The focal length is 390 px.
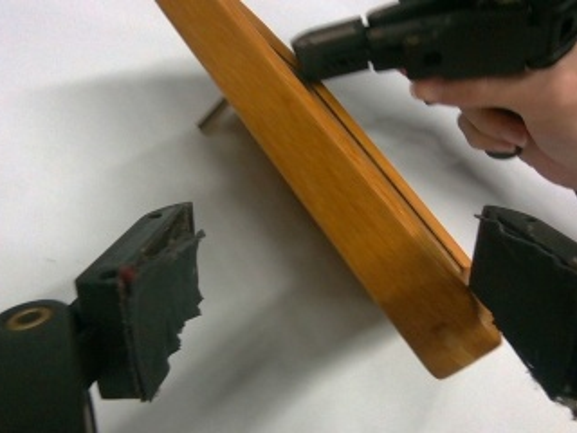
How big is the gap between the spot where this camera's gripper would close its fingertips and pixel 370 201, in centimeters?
1.2

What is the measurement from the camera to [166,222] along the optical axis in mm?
87

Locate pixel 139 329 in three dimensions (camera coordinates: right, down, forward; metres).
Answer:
(-0.026, 0.020, 0.069)

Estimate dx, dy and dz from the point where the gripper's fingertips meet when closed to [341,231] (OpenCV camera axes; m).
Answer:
(0.003, 0.002, 0.003)

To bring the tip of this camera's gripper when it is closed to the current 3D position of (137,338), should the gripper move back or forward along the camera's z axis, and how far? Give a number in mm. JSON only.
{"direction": "back", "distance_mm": 43}

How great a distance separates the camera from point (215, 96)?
0.23 m

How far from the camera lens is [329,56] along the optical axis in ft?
0.68

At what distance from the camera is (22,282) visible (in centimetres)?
14.4

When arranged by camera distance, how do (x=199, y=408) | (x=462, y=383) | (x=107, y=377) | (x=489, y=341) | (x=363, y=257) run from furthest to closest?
(x=462, y=383), (x=199, y=408), (x=363, y=257), (x=489, y=341), (x=107, y=377)

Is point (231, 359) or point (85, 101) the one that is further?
point (85, 101)

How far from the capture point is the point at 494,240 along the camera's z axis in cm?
8.5

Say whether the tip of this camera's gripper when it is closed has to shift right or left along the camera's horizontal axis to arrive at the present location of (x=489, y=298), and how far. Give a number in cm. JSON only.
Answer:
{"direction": "right", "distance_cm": 3.3}

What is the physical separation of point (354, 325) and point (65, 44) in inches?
8.29

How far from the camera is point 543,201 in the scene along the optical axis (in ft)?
0.97

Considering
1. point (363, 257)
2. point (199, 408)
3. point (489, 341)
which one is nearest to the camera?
point (489, 341)

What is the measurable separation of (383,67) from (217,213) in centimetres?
11.4

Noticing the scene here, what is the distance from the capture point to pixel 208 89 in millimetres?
233

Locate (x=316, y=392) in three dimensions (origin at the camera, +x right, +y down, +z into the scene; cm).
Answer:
(1.1, 7.2, 16.0)

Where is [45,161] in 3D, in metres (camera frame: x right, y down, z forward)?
(-0.106, -0.024, 0.173)

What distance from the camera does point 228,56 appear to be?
0.394 feet

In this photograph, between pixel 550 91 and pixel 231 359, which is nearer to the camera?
pixel 231 359

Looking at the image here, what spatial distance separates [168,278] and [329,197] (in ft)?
0.18

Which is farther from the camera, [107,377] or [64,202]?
[64,202]

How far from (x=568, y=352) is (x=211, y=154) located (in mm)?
176

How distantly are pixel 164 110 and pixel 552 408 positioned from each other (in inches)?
10.06

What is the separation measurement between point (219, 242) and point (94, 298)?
11.5 centimetres

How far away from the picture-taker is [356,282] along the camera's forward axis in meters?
0.20
